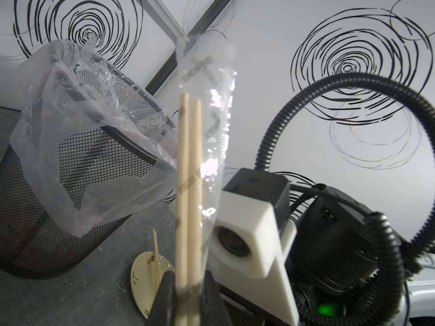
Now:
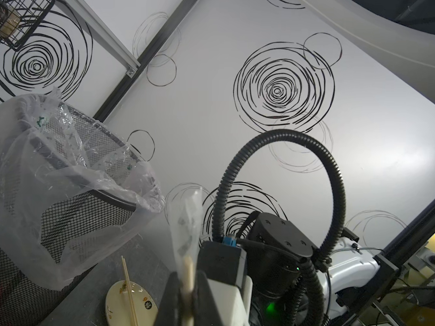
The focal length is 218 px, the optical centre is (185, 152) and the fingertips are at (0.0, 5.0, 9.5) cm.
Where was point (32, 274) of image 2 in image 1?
[54, 214]
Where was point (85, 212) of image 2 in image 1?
[105, 157]
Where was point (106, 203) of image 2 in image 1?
[125, 149]
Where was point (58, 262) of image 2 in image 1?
[78, 207]
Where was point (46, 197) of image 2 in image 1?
[62, 129]
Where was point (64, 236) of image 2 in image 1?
[85, 181]
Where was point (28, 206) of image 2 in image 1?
[49, 141]
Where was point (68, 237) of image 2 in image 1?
[88, 183]
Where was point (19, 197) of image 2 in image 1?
[42, 131]
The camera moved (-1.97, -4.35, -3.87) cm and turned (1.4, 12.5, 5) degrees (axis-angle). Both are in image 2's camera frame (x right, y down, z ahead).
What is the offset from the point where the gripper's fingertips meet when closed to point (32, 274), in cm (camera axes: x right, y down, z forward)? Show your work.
In image 1: (54, 214)
Lens distortion: small
Corrected for the turn = (54, 214) rotated by (-1.4, -12.5, -5) degrees = (-16, 247)
Disparity in x = -16 - 32 = -48 px
Pixels from centre = -16 - 185 = -201 px
Depth = (focal length * move right - pixels from centre * move ahead) / disparity = (218 * (-1.97) - (-201) * (-3.87)) / (-48) = (-429.46 - 777.87) / (-48) = -1207.33 / (-48) = 25.2 cm
Right of the camera ≈ -17.7 cm
Down from the camera ≈ 13.2 cm
Offset = (right, down, depth) - fingertips = (-17.7, 13.2, 25.2) - (0.0, 5.0, 9.5) = (-17.7, 8.2, 15.7) cm
If I closed now, would that point be between the fingertips? no
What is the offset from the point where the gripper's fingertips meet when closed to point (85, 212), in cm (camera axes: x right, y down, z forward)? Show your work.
In image 1: (105, 157)
Lens distortion: small
Corrected for the turn = (105, 157) rotated by (-1.4, -12.5, -5) degrees = (46, 173)
Disparity in x = 46 - 85 = -39 px
Pixels from centre = 46 - 185 = -139 px
Depth = (focal length * move right - pixels from centre * move ahead) / disparity = (218 * (-1.97) - (-139) * (-3.87)) / (-39) = (-429.46 - 537.93) / (-39) = -967.39 / (-39) = 24.8 cm
Right of the camera ≈ -11.4 cm
Down from the camera ≈ 6.4 cm
Offset = (right, down, depth) - fingertips = (-11.4, 6.4, 24.8) - (0.0, 5.0, 9.5) = (-11.4, 1.4, 15.3) cm
If I closed now, would that point be between the fingertips? no
